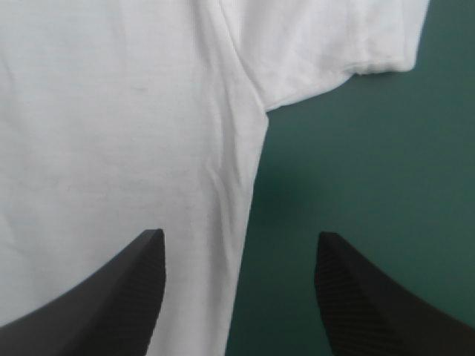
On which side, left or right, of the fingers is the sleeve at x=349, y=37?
right
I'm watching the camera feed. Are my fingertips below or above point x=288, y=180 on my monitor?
below
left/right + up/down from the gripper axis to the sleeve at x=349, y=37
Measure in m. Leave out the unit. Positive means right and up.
[0.052, 0.066]
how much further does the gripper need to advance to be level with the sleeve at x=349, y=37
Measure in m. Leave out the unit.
0.081
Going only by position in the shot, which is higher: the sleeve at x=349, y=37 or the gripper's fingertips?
the sleeve at x=349, y=37
